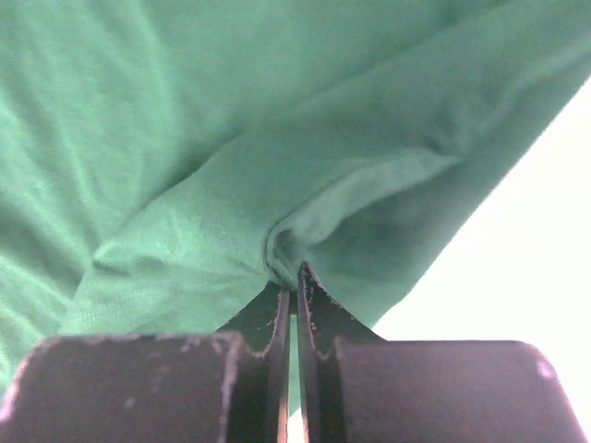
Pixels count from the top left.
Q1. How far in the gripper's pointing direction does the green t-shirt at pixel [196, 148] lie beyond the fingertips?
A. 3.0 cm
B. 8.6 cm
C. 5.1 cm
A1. C

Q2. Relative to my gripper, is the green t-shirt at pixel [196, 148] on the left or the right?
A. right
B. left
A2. B

